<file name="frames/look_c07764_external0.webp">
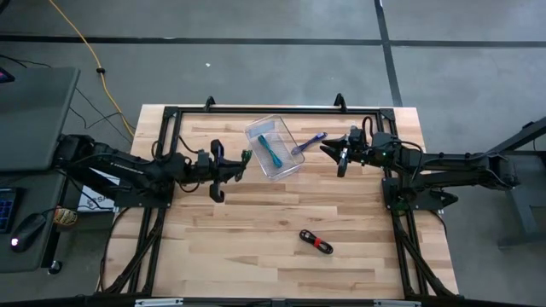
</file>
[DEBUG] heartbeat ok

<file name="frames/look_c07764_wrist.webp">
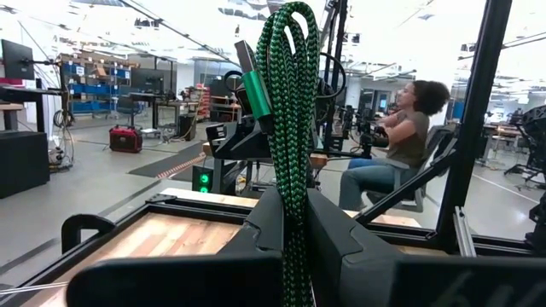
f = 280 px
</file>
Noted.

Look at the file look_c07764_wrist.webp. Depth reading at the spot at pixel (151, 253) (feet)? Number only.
1.8

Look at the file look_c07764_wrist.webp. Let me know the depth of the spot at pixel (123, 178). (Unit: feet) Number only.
11.6

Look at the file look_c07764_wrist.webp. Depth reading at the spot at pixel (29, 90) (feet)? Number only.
11.1

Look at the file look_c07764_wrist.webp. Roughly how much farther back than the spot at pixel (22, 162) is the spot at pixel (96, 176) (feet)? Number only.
2.2

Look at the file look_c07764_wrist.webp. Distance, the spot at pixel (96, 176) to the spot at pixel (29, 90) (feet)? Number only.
4.3

